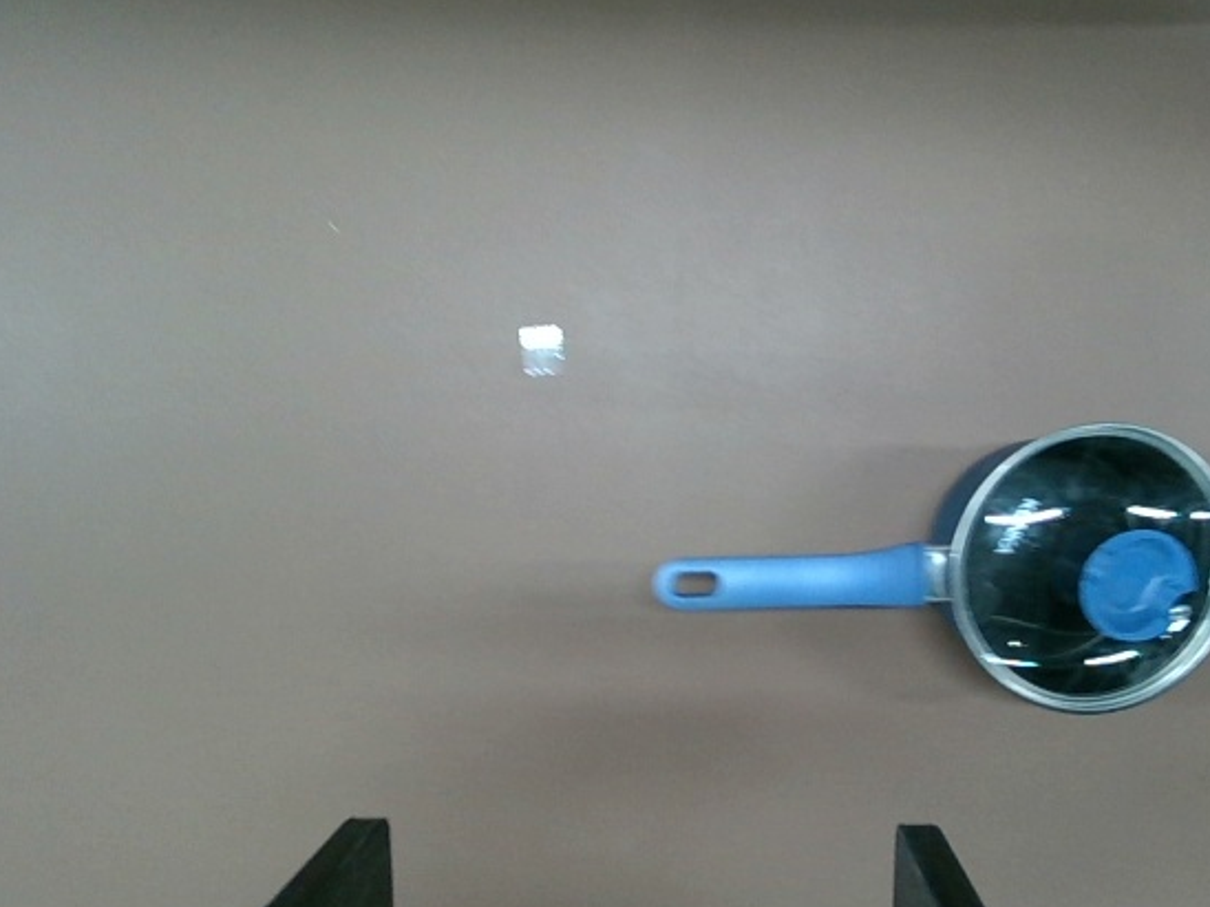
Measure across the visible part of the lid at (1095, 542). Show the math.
Actual size ≈ 17.2 cm
Edge pixels: (1095, 427), (1095, 711)
Size in pixels = 711 - 427 = 284 px
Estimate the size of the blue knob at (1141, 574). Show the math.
Actual size ≈ 6.2 cm
Edge pixels: (1099, 631), (1169, 537)
Size in pixels = √((1169 - 1099)² + (631 - 537)²) = 117 px
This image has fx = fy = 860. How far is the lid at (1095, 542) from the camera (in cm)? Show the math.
Distance = focal length · actual size / size in pixels = 860 · 17.2 / 284 = 52.1 cm
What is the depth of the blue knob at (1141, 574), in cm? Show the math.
Distance = focal length · actual size / size in pixels = 860 · 6.2 / 117 = 45.6 cm
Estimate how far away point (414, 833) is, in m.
0.602
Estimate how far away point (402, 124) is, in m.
0.558
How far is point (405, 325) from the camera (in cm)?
57.0
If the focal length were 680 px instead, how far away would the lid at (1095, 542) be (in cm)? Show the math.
Distance = focal length · actual size / size in pixels = 680 · 17.2 / 284 = 41.2 cm
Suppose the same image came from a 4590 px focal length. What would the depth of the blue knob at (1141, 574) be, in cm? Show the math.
Distance = focal length · actual size / size in pixels = 4590 · 6.2 / 117 = 243.2 cm
